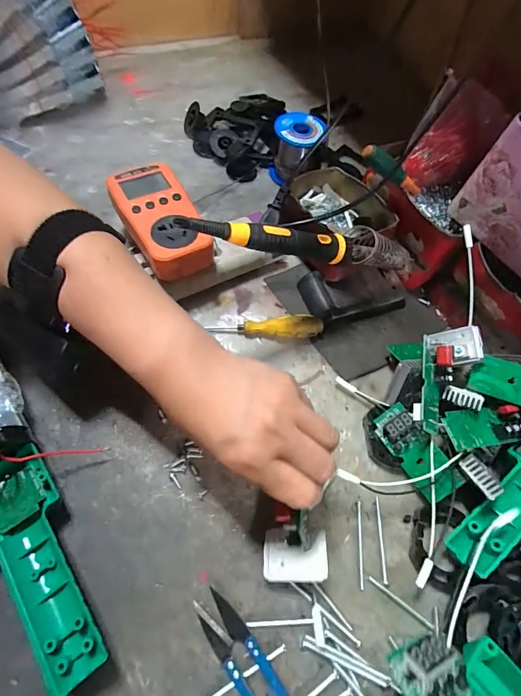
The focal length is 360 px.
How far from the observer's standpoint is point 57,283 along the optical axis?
23.2 centimetres

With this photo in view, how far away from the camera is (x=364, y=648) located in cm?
25.7

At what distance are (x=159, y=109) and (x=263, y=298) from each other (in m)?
0.332

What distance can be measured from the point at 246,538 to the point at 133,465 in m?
0.108

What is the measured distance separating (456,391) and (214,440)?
0.220 meters

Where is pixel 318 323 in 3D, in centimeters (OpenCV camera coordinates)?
(5.7, -2.4, 35.9)

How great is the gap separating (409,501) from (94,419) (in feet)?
0.912

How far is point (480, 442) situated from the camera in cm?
30.2

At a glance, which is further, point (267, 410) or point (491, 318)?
point (491, 318)

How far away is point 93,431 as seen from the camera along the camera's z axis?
30.8 centimetres

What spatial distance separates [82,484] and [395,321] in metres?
0.336

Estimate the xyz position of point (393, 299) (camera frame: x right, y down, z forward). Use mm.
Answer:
(142, -52, 389)

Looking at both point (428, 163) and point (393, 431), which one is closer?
point (393, 431)

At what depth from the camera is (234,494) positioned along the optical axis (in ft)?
0.978

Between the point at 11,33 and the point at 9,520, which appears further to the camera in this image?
the point at 11,33

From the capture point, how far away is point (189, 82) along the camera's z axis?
0.536m

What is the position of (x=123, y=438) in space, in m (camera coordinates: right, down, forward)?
(-0.115, 0.076, 0.308)

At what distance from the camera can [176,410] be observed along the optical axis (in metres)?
0.227

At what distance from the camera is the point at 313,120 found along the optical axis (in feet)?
1.433

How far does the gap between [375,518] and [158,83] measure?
638 mm

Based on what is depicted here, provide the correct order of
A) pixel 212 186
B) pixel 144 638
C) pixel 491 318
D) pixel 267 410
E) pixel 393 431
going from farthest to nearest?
pixel 212 186 → pixel 491 318 → pixel 393 431 → pixel 144 638 → pixel 267 410

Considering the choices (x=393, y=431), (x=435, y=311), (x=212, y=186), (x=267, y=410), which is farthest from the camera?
(x=212, y=186)

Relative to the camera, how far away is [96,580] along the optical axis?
0.863ft
